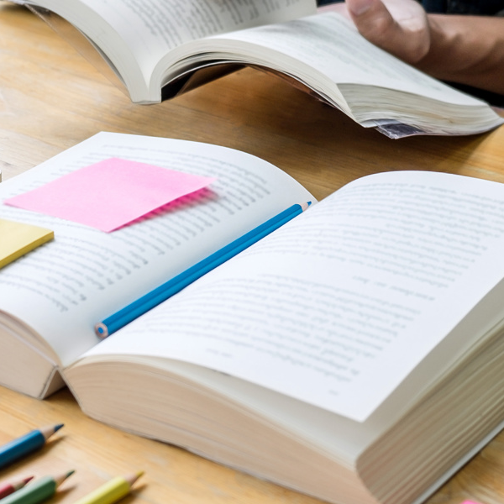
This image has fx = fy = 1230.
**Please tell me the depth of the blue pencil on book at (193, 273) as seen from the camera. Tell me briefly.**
0.534 m or so.

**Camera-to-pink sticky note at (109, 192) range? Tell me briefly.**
Roughly 0.584 m from the viewpoint.

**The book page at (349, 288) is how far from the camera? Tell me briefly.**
The camera is 0.470 m from the book page at (349, 288).

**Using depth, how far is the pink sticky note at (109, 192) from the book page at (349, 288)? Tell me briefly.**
~0.159 m

